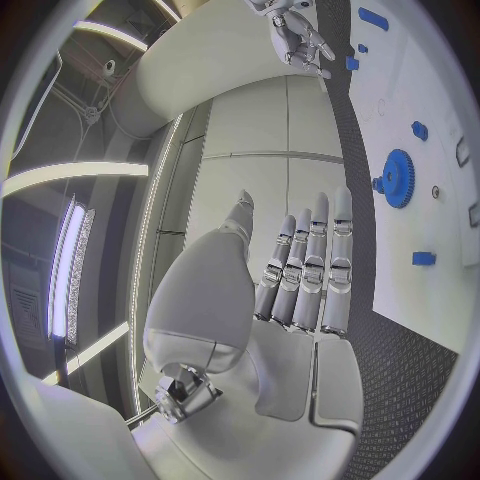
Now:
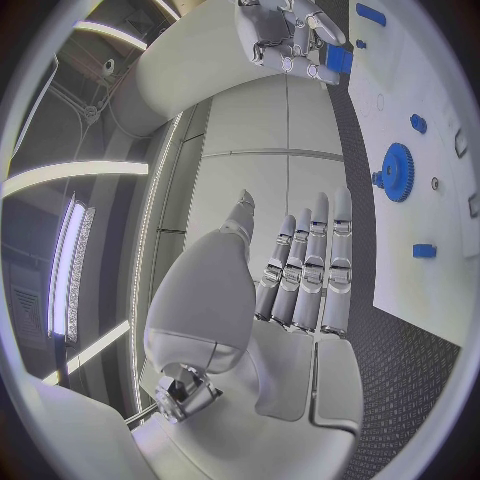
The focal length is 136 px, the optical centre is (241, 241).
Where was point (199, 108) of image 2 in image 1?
[199, 110]
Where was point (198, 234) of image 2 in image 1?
[197, 234]
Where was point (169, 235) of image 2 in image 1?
[169, 236]
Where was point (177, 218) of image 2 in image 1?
[177, 219]
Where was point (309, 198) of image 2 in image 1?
[308, 200]
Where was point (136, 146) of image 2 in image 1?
[136, 147]
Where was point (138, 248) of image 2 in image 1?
[138, 248]
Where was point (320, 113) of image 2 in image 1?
[320, 115]
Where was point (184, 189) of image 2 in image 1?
[184, 190]
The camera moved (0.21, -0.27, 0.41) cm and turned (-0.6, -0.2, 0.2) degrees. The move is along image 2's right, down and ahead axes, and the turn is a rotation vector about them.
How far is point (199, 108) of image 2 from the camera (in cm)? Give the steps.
Same point in image 1: (199, 110)
Lens distortion: too large to triangulate
Estimated depth ≈ 155.3 cm
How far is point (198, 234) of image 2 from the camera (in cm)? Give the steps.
Same point in image 1: (197, 234)
Lens distortion: small
With the camera's turn undone = (197, 234) rotated by (0.6, 0.2, -0.2) degrees = (197, 233)
Parallax in x = 197 - 198 = -1 px, too small to triangulate
Estimated depth ≈ 113.3 cm
